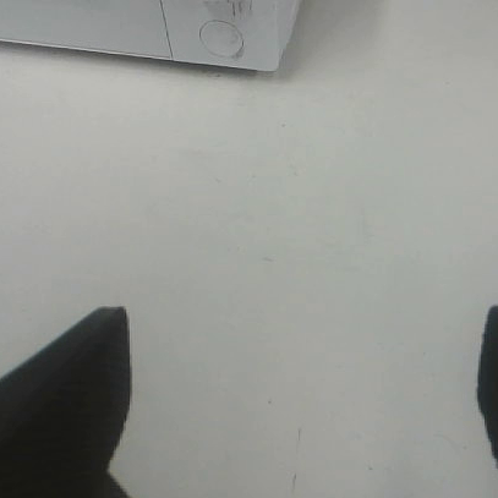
<question>How much left-right adjustment before the fingers are lined up with the round button at pixel (220,37)? Report lengths in centimeters. No need to be exact. Reply in plain English.</question>
<answer>The side offset from the fingertips to the round button at pixel (220,37) works out to 6 centimeters to the left.</answer>
<question>Report the distance the round button at pixel (220,37) lies ahead of the fingertips along the gripper's heading. Report lengths in centimeters. No need to be exact. Reply in plain English.</question>
<answer>The forward offset of the round button at pixel (220,37) from the gripper's fingertips along the gripper's axis is 42 centimeters.</answer>
<question>What vertical offset, in the gripper frame, lies between the round button at pixel (220,37) and the gripper's approach axis? Report lengths in centimeters. No need to be exact. Reply in plain English.</question>
<answer>The TCP, moving up or down in the tool frame to center on the round button at pixel (220,37), needs to go 1 centimeter up.</answer>
